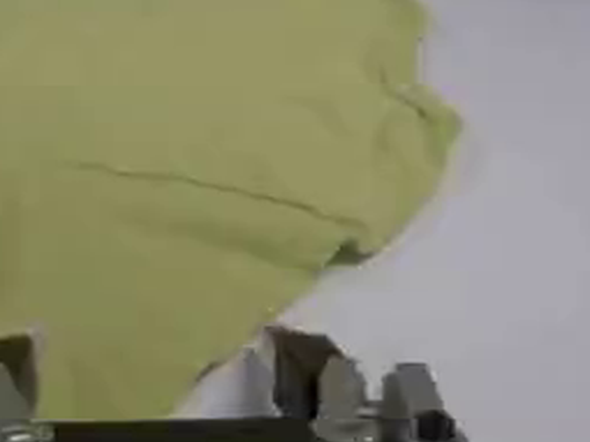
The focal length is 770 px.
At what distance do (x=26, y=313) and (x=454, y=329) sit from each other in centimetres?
14.0

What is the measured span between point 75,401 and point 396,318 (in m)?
0.113

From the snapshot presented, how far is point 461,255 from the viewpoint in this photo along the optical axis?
30.3cm

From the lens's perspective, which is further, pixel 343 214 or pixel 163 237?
pixel 343 214

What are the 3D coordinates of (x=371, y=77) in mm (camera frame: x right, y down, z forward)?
(37, -74, 409)

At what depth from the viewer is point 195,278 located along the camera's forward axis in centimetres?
25.5

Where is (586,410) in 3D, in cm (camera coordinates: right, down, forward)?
(8.5, 5.6, 25.2)

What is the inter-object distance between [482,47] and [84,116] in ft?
0.828

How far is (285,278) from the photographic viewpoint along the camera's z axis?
0.267 metres

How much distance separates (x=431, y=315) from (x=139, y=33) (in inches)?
8.92

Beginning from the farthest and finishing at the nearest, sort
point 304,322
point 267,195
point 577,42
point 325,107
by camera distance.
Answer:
point 577,42 > point 325,107 > point 267,195 > point 304,322

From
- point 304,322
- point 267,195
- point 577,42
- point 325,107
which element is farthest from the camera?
point 577,42

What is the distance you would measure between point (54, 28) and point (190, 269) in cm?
20.2

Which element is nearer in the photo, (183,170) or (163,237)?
(163,237)

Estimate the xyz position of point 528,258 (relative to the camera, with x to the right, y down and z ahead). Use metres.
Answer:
(0.085, 0.013, 0.310)

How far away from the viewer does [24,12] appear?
1.320 feet

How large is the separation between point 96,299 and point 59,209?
0.047m

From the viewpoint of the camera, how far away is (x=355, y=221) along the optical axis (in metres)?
0.300

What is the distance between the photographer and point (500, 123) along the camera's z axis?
39.6 cm

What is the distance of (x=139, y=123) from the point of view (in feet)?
1.082

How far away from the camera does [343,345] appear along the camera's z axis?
0.251m

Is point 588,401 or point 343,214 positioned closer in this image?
point 588,401

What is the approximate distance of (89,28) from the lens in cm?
39.9
